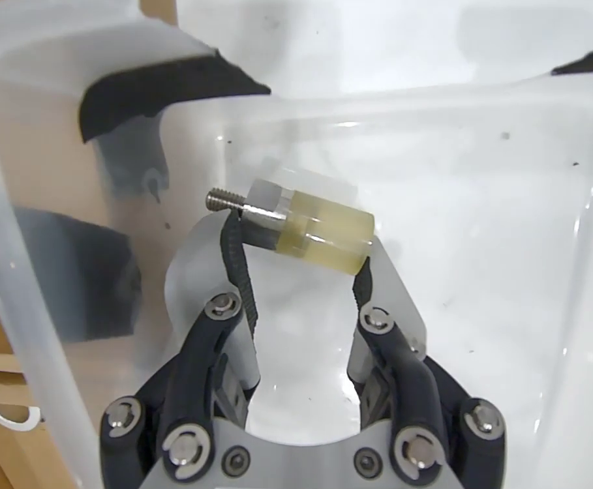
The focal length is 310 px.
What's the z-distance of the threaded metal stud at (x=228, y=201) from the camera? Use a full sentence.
In camera coordinates, the threaded metal stud at (x=228, y=201) has a depth of 12.2 cm.
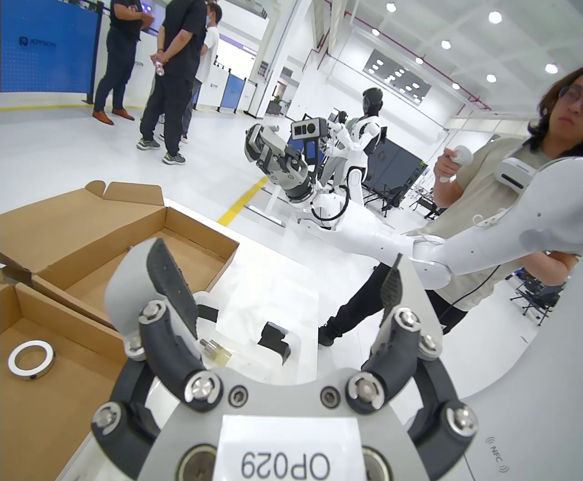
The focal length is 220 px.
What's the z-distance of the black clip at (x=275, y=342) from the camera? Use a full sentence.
In camera coordinates, the black clip at (x=275, y=342) has a depth of 38.2 cm.
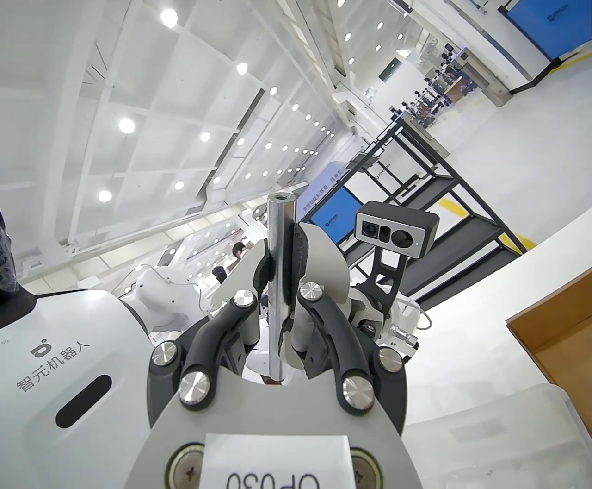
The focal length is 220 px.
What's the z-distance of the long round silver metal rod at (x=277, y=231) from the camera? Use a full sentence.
In camera coordinates, the long round silver metal rod at (x=277, y=231) has a depth of 12.5 cm.
